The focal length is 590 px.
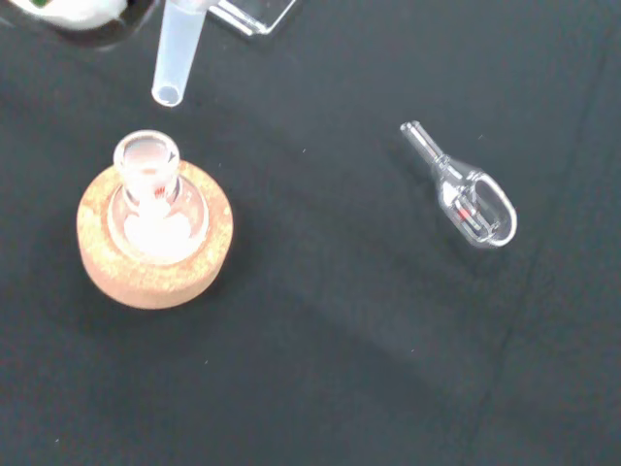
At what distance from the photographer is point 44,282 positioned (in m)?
0.314

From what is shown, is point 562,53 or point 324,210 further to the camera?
point 562,53

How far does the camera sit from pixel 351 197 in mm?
390

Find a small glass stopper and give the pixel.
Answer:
[466, 198]

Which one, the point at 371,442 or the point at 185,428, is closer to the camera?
the point at 185,428

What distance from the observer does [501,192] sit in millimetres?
399

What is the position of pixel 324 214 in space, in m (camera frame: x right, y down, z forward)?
(0.007, -0.013, 0.379)

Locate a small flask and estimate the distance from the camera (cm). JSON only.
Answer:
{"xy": [153, 198], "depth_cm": 26.8}

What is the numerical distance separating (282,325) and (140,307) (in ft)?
0.261

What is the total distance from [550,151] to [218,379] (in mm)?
305

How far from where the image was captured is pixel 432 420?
34.3 cm

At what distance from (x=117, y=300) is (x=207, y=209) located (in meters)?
0.068

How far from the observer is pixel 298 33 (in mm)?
434

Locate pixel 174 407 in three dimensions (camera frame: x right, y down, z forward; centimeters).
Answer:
(-7.2, 8.9, 30.7)

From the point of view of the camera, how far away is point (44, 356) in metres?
0.299

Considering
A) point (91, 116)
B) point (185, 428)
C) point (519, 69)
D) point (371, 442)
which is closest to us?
point (185, 428)

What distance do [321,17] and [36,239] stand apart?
0.850ft

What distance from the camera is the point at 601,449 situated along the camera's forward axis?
1.205ft

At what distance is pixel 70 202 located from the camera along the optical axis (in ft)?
1.100
